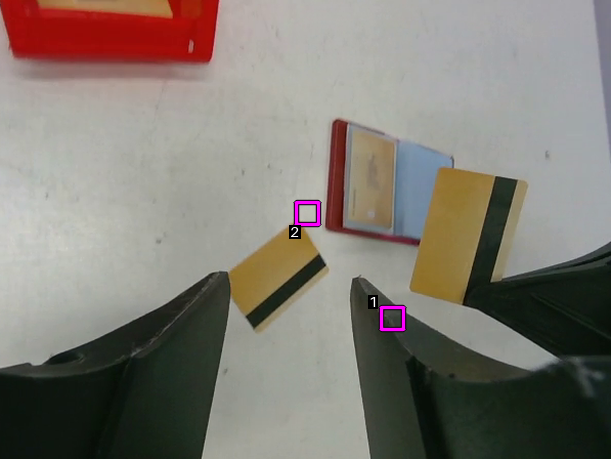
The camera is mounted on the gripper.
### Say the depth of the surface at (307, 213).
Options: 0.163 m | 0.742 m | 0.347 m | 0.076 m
0.347 m

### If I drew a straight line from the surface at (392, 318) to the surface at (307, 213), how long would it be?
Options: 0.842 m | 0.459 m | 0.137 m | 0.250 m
0.250 m

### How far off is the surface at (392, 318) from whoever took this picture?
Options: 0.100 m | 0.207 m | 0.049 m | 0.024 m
0.100 m

